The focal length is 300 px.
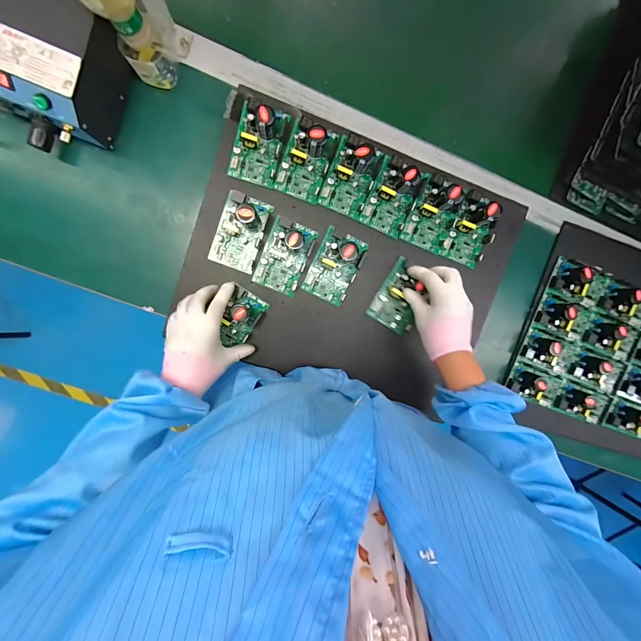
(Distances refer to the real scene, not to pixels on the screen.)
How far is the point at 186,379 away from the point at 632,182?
794 mm

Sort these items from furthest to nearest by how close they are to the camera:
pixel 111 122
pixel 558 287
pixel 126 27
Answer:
pixel 558 287, pixel 111 122, pixel 126 27

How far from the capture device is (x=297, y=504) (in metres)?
0.167

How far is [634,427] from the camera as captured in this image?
61.8cm

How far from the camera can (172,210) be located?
512 mm

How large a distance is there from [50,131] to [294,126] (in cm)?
35.8

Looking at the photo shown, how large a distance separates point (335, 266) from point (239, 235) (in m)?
0.155

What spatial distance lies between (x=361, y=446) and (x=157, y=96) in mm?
602

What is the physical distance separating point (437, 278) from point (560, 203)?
0.358m

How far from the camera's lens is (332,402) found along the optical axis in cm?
31.1

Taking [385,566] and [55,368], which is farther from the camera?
[55,368]

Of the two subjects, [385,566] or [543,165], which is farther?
[543,165]

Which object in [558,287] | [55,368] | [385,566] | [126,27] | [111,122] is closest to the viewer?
[385,566]

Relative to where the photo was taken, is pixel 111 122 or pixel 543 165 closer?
pixel 111 122

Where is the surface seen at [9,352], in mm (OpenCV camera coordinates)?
(-1169, 119, 1144)

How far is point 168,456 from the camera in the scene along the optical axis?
0.727 feet

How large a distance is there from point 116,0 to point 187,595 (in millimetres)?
563

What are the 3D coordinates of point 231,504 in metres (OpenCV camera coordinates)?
(-0.050, 0.104, 0.172)

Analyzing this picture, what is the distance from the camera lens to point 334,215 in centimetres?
48.3

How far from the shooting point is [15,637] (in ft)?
0.401

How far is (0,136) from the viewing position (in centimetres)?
48.0

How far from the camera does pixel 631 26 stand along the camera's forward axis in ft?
1.763

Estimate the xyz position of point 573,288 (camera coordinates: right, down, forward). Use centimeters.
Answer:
(47.0, -6.0, 56.5)
